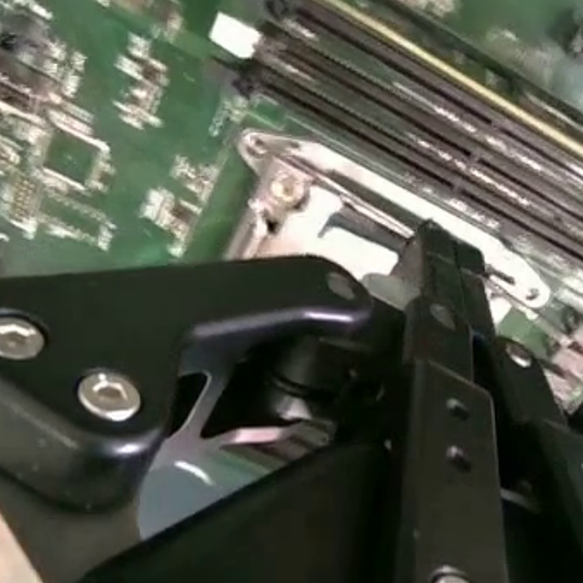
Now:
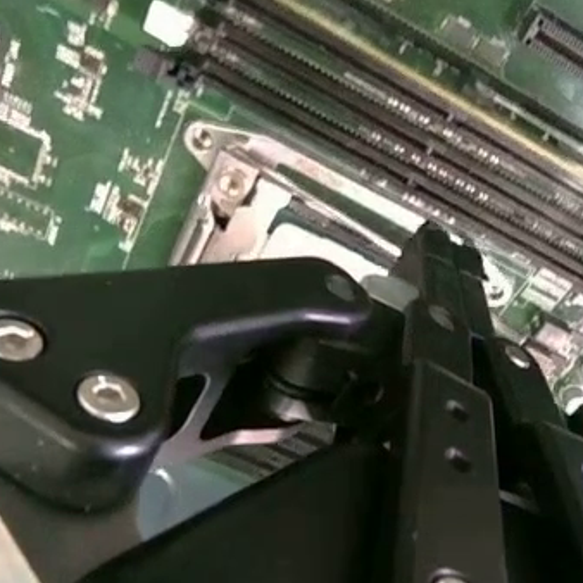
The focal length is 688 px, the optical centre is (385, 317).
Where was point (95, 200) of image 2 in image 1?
[149, 207]
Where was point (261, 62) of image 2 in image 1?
[317, 73]
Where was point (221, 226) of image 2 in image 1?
[271, 231]
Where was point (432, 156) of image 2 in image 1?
[477, 162]
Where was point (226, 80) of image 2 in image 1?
[283, 89]
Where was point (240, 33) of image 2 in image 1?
[299, 46]
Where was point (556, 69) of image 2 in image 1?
out of view
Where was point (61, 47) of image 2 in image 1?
[124, 59]
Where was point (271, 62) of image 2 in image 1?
[328, 74]
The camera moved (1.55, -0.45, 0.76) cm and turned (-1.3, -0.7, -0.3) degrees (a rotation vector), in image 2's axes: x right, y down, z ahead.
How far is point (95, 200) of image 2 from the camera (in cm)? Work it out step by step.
Same point in image 1: (149, 207)
Lens distortion: small
Without the rotation = (149, 207) rotated by (1.3, 0.7, 0.3) degrees = (158, 190)
Disparity in x = 158 - 95 = 63 px
Pixels from centre = 158 - 385 = -227 px
Depth = (focal length * move right - pixels from centre * move ahead) / disparity = (688 * 1.55 - (-227) * 0.76) / 63 = (1066.4 - (-172.52)) / 63 = 1238.92 / 63 = 19.7 cm
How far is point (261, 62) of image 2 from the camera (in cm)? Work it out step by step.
Same point in image 1: (317, 73)
Lens distortion: small
Without the rotation = (317, 73) rotated by (1.3, 0.7, 0.3) degrees = (326, 55)
Disparity in x = 326 - 261 = 65 px
Pixels from centre = 326 - 385 = -59 px
Depth = (focal length * move right - pixels from centre * move ahead) / disparity = (688 * 1.55 - (-59) * 0.76) / 65 = (1066.4 - (-44.84)) / 65 = 1111.24 / 65 = 17.1 cm
